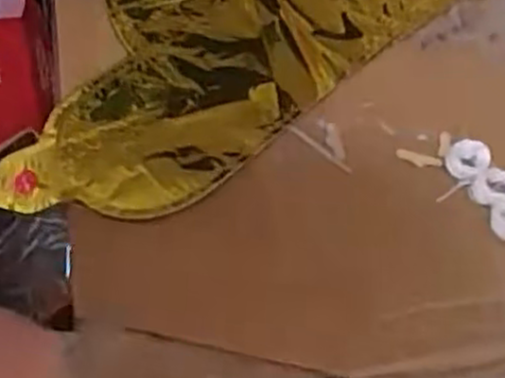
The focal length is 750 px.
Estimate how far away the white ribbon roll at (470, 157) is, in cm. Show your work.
Edge pixels: (444, 160), (492, 160)
Actual size ≈ 2.9 cm
Size in pixels = 492 − 444 = 48 px
Distance = focal length × actual size ÷ size in pixels = 750 × 2.9 ÷ 48 = 45.3 cm
